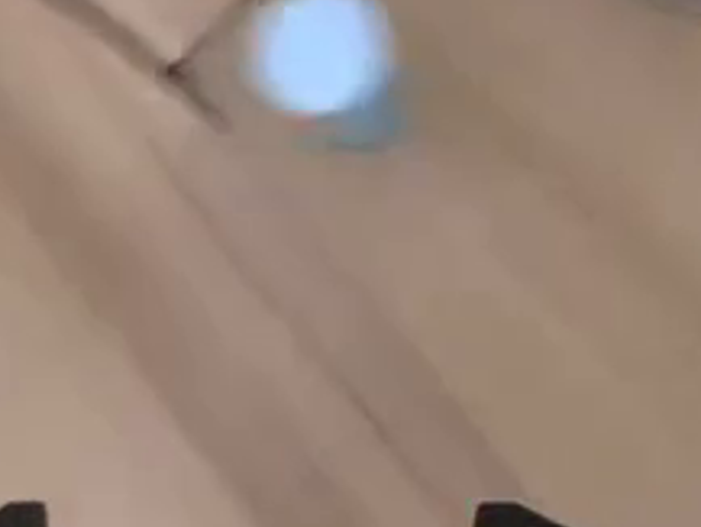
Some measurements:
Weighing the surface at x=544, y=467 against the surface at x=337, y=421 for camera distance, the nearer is the surface at x=544, y=467.
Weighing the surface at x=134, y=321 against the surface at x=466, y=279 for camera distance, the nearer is the surface at x=466, y=279.
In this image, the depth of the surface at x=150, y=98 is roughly 0.337 metres.
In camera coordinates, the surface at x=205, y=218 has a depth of 0.332 metres.
